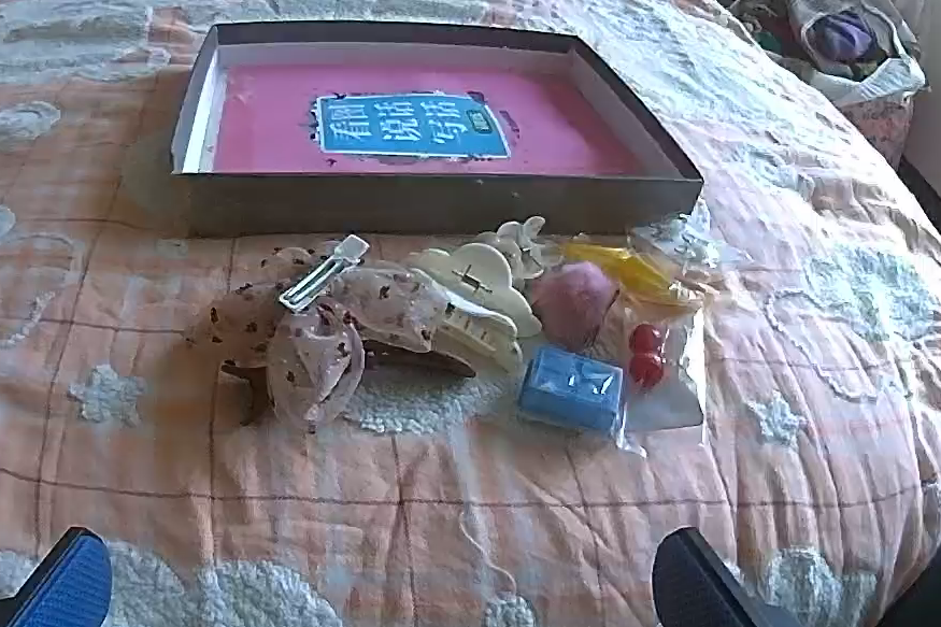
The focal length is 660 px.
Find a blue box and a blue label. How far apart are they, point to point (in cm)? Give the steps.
Blue box: pixel (571, 392), depth ≈ 27.6 cm
Blue label: pixel (374, 125), depth ≈ 42.2 cm
Gap in the image plane ≈ 18.9 cm
Depth gap = 42.2 - 27.6 = 14.6 cm
Straight-line distance = √(gap in the image plane² + depth gap²) = √(18.9² + 14.6²) = 23.9 cm
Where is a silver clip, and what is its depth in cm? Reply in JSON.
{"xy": [351, 251], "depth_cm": 27.4}
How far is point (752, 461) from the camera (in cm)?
28.3
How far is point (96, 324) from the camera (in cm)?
29.9
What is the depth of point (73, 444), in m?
0.26
